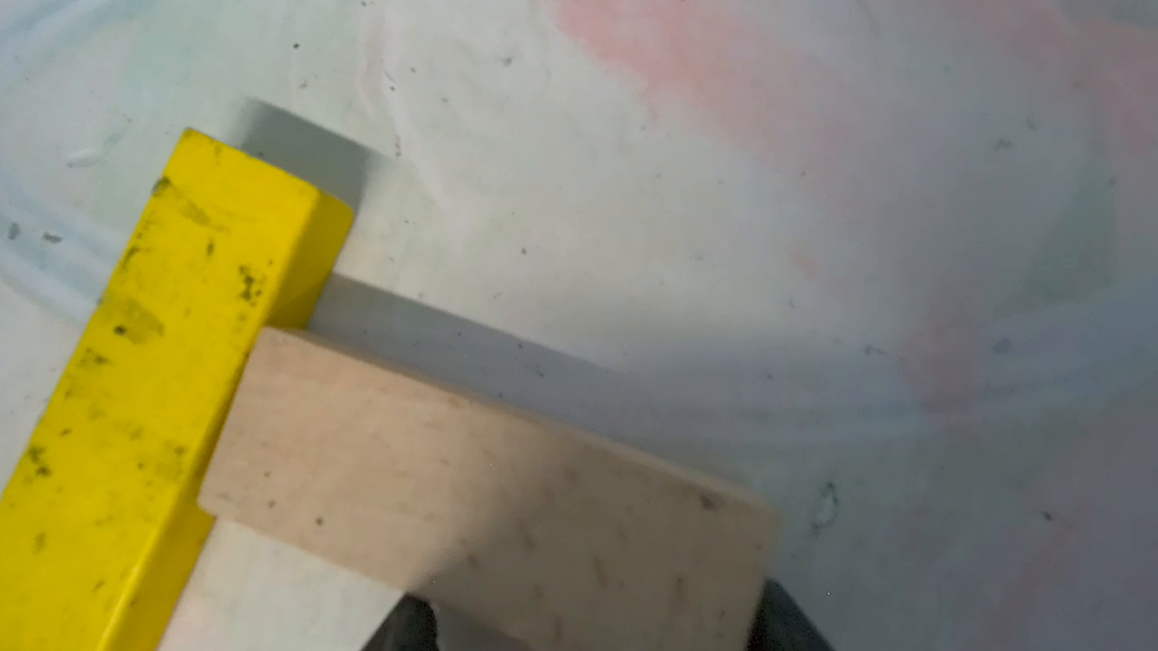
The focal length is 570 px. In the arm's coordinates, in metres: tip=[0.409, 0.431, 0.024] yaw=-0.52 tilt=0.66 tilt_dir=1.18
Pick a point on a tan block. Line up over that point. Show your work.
Tan block: at (487, 514)
Spot straight below the gripper: (577, 607)
Gap right in the image: about -0.013 m
Gap up in the image: about 0.016 m
Image right, in the arm's axes = (cos(yaw), sin(yaw)) = (cos(-0.52), sin(-0.52)) = (0.868, -0.497)
Image up, in the arm's axes = (-sin(yaw), cos(yaw)) = (0.497, 0.868)
Move = gap right * image right + gap up * image up = -0.013 * (0.868, -0.497) + 0.016 * (0.497, 0.868) = (-0.003, 0.020) m
New position = tip + move = (0.409, 0.431) + (-0.003, 0.020) = (0.406, 0.451) m
Distance to move = sqrt((-0.003)^2 + 0.020^2) = 0.02022 m
Lined up before moving (within 0.02 m)? 0.02022 >= 0.02, so no
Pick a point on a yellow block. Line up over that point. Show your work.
Yellow block: at (137, 429)
Spot straight below the gripper: (577, 607)
Gap right in the image: about -0.076 m
Gap up in the image: about 0.027 m
Image right, in the arm's axes = (cos(yaw), sin(yaw)) = (cos(-0.52), sin(-0.52)) = (0.868, -0.497)
Image up, in the arm's axes = (-sin(yaw), cos(yaw)) = (0.497, 0.868)
Move = gap right * image right + gap up * image up = -0.076 * (0.868, -0.497) + 0.027 * (0.497, 0.868) = (-0.053, 0.061) m
New position = tip + move = (0.409, 0.431) + (-0.053, 0.061) = (0.356, 0.492) m
Distance to move = sqrt((-0.053)^2 + 0.061^2) = 0.081 m
Lined up before moving (within 0.02 m)? 0.081 >= 0.02, so no
